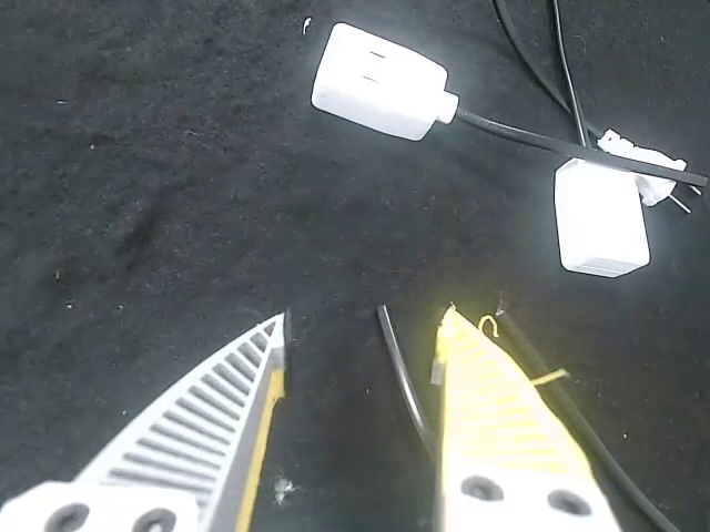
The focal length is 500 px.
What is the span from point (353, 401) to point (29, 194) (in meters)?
0.133

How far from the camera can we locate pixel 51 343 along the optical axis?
0.163 meters

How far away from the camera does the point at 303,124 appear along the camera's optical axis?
8.15 inches

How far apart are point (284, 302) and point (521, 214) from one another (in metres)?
0.110

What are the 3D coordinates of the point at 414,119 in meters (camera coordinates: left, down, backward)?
(-0.029, -0.056, -0.202)

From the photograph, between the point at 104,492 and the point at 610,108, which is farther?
the point at 610,108

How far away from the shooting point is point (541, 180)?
0.741ft

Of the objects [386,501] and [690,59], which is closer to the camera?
[386,501]

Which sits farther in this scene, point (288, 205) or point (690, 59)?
point (690, 59)

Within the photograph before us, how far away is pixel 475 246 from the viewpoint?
208mm

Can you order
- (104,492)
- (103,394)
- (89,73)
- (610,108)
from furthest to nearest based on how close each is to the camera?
(610,108)
(89,73)
(103,394)
(104,492)

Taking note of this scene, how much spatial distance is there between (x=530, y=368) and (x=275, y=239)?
0.110 metres

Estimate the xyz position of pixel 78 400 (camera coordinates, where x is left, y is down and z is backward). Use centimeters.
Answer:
(8.3, 4.5, -16.0)

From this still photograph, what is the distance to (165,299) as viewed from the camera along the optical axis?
0.572 ft

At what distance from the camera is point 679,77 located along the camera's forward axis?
0.267 m

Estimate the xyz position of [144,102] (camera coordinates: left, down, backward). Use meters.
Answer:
(0.075, -0.060, -0.194)

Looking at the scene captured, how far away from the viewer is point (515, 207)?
21.8 cm

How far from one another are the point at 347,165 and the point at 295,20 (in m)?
0.071

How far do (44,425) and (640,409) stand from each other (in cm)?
21.7

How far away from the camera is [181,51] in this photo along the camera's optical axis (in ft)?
0.669

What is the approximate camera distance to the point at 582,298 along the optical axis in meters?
0.213

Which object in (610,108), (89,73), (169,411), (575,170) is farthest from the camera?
(610,108)

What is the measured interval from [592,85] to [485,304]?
13.2 cm
